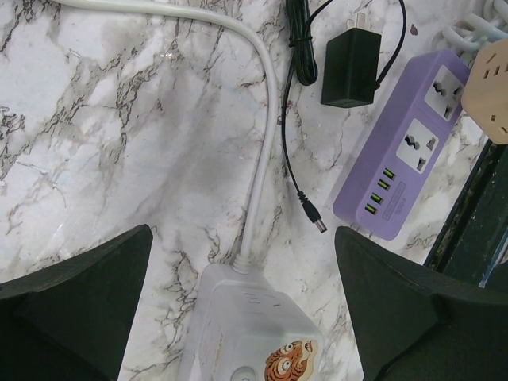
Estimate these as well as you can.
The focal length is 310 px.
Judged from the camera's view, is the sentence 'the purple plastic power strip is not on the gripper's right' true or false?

False

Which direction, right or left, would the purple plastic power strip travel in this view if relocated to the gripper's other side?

Left

